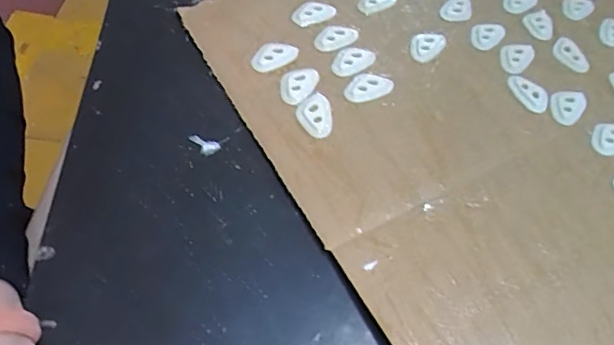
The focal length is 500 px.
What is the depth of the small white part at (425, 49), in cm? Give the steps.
Edge pixels: (410, 45), (446, 45)
Real span ≈ 2.0 cm
Apparent span = 446 − 410 = 36 px
Distance = focal length × real span / apparent span = 500 × 2.0 / 36 = 27.8 cm
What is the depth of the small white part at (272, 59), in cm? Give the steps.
Edge pixels: (251, 66), (297, 48)
Real span ≈ 2.6 cm
Apparent span = √((297 − 251)² + (66 − 48)²) = 49 px
Distance = focal length × real span / apparent span = 500 × 2.6 / 49 = 26.5 cm
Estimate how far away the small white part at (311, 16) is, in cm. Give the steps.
Edge pixels: (291, 19), (333, 6)
Real span ≈ 2.4 cm
Apparent span = √((333 − 291)² + (19 − 6)²) = 44 px
Distance = focal length × real span / apparent span = 500 × 2.4 / 44 = 27.3 cm
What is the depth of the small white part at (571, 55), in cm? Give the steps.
Edge pixels: (554, 42), (589, 69)
Real span ≈ 2.4 cm
Apparent span = √((589 − 554)² + (69 − 42)²) = 44 px
Distance = focal length × real span / apparent span = 500 × 2.4 / 44 = 27.3 cm
